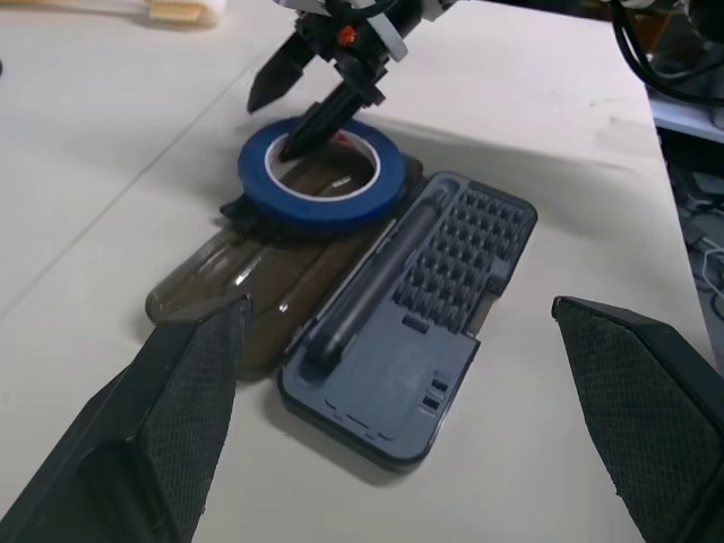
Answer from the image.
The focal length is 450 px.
camera depth of pixel (483,358) (cm): 25
pixel (365,414) compared to pixel (239,306), nearer: pixel (239,306)
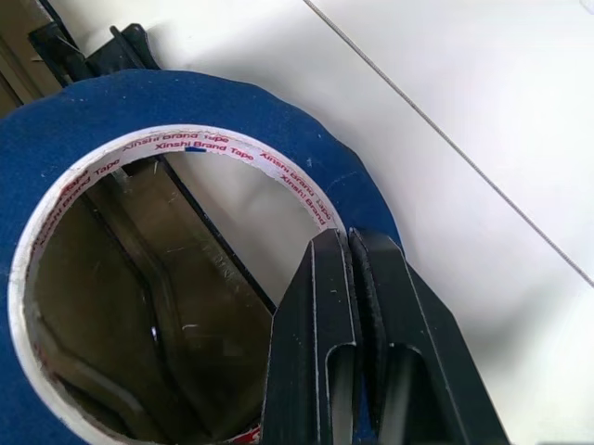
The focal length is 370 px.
camera depth of pixel (417,149) (cm): 15
pixel (112,257) compared to pixel (535,26), nearer: pixel (112,257)
